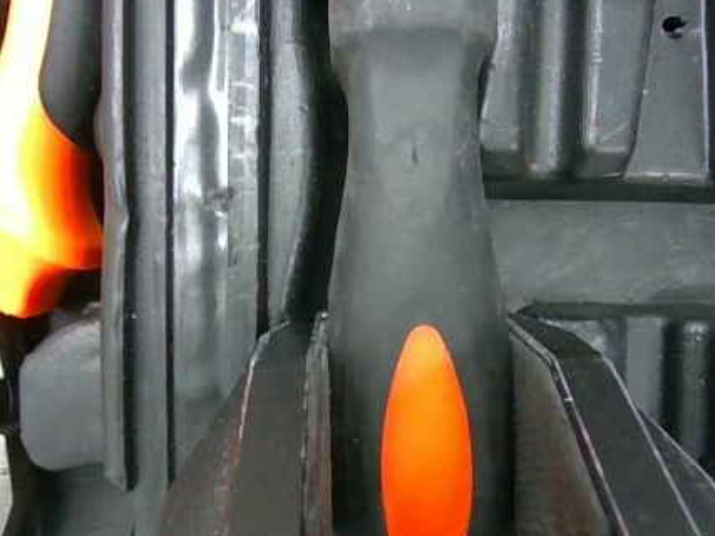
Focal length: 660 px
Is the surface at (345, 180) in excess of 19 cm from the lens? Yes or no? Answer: No.
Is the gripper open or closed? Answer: The gripper is open, with its two jaws apart on either side of a black handle.
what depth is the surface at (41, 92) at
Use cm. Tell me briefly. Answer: 10.4 cm, roughly.
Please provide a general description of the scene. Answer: The photo is a close view of a black moulded surface with ridges and recesses, resembling the inside of a tool case. A black handle with an orange inlay lies in the middle between two dark gripper jaws, and part of an orange and black object is visible at the upper left.
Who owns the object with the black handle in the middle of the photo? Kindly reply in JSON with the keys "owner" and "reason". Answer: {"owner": null, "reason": "The owner cannot be determined from the photo."}
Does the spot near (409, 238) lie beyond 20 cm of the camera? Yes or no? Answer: No.
